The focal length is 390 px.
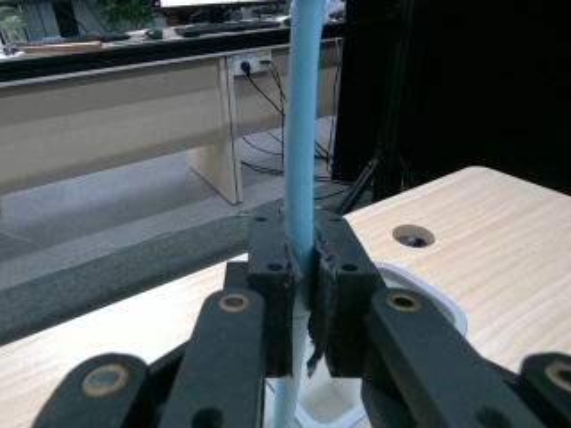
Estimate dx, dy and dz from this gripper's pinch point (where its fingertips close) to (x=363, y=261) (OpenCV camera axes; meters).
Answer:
(0.013, 0.003, -0.030)

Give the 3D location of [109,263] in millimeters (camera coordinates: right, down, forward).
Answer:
(-707, 197, 1515)

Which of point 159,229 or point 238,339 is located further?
point 159,229

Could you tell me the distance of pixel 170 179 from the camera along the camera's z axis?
2158 mm

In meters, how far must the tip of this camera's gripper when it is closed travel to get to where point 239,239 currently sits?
1.551

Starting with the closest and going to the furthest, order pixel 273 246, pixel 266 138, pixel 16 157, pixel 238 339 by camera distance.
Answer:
1. pixel 238 339
2. pixel 273 246
3. pixel 16 157
4. pixel 266 138

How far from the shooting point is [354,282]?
0.079 meters

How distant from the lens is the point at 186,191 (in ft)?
6.661

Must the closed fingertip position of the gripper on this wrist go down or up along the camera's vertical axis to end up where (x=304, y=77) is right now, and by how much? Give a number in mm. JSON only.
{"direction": "up", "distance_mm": 37}

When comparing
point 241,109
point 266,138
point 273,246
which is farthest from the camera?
point 266,138

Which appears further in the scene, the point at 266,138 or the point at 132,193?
the point at 266,138

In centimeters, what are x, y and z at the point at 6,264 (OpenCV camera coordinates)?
(-113.3, 20.6, 149.9)

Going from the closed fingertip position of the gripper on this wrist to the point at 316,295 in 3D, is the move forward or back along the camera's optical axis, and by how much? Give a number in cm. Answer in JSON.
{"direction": "back", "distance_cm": 2.1}

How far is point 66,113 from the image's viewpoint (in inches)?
51.47

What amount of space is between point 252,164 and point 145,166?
66.7cm

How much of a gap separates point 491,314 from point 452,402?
0.372 meters

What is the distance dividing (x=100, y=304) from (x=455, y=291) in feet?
4.098

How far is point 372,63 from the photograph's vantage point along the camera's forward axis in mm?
1398

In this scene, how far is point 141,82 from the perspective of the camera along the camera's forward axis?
54.98 inches

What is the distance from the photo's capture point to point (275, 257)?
85 millimetres

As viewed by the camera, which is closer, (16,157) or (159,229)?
(16,157)

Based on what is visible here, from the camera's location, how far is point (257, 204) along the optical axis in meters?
1.895

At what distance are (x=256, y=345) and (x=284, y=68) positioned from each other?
1.711 meters

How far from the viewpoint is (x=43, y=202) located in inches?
76.25

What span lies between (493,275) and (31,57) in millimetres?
934

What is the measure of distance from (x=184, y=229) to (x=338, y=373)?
5.604ft

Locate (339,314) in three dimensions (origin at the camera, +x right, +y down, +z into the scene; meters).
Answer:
(0.011, 0.021, 0.080)
